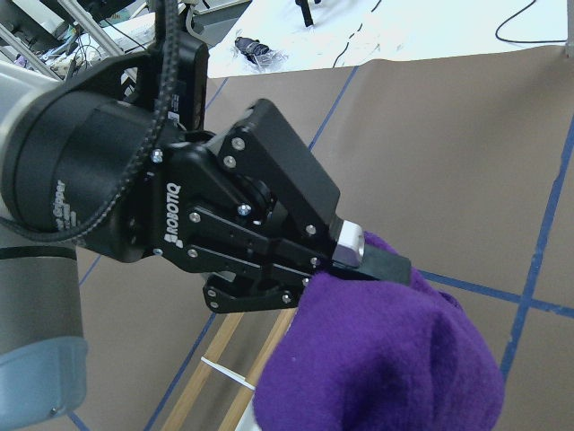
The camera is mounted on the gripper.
**When you look at this photo, can you tell me which of the two, the spot at (472, 24) or the spot at (36, 101), is positioned farther away from the camera that took it?**
spot at (472, 24)

**When you look at this photo, can you tell me which of the two, the spot at (382, 391) or the spot at (138, 64), is positioned farther away from the camera that took it?**
spot at (138, 64)

**When you look at this photo, can you tell me which of the two, the spot at (442, 90) or the spot at (485, 213), is positioned farther away from the camera that took it?**
spot at (442, 90)

**The spot at (322, 39) — depth in cm? A rough figure will do. Number only.**
115

